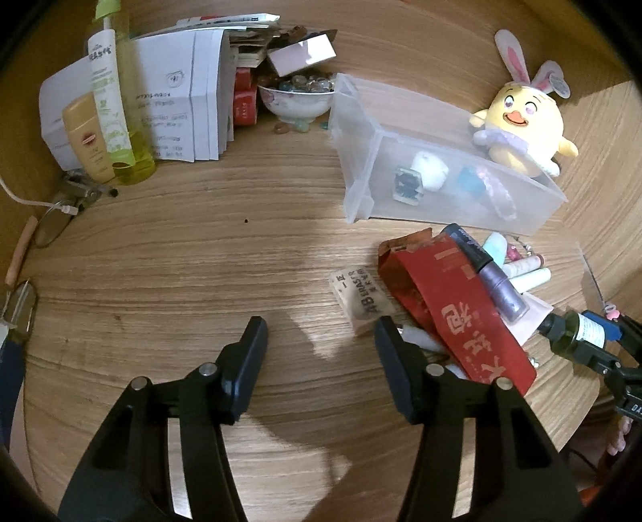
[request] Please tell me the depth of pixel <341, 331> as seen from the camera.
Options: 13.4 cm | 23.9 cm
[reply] 13.4 cm
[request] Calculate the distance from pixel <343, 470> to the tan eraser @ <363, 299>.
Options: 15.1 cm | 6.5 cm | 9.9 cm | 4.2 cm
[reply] 9.9 cm
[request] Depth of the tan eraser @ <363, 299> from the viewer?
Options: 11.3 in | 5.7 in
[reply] 5.7 in
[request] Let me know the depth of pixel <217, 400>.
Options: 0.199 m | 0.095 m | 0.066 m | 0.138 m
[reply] 0.066 m
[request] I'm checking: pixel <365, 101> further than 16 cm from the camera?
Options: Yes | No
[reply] Yes
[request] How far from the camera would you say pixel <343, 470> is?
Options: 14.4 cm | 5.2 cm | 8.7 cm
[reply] 8.7 cm
